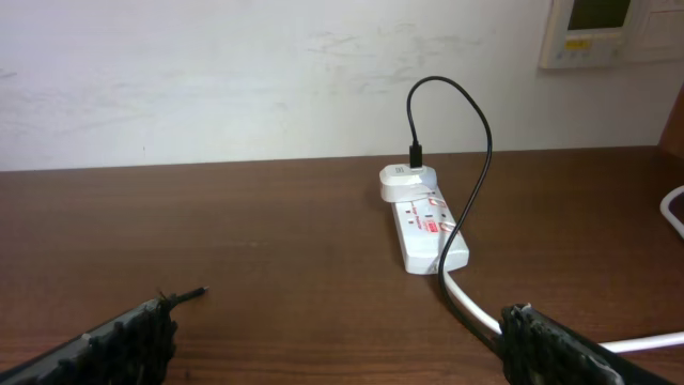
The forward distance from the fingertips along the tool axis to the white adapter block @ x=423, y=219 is 0.272 metres.
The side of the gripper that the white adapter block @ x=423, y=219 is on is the right.
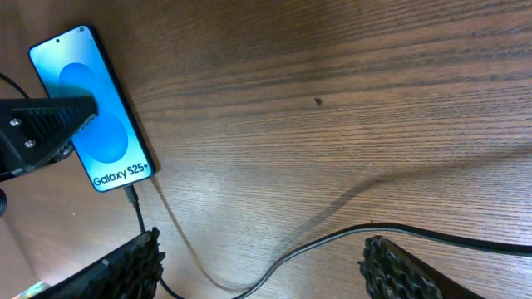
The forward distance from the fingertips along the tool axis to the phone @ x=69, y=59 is 0.203 metres.
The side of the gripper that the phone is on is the left.
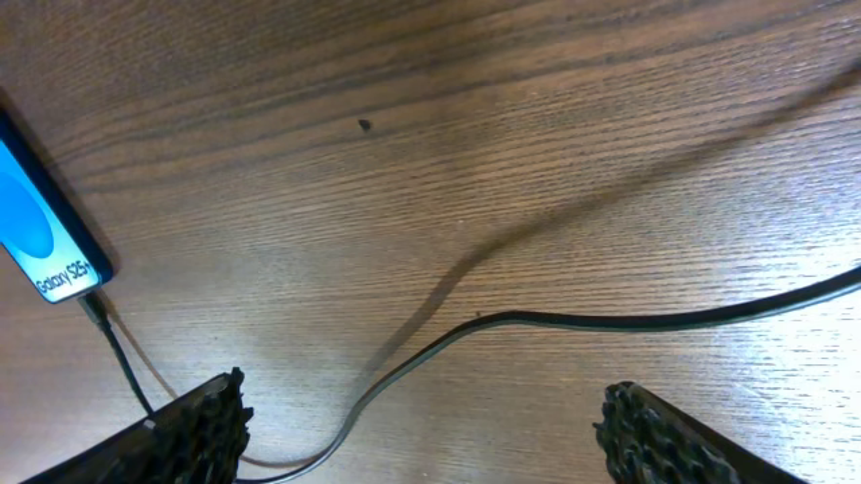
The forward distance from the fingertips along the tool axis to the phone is 0.153 metres.
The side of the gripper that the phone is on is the left.
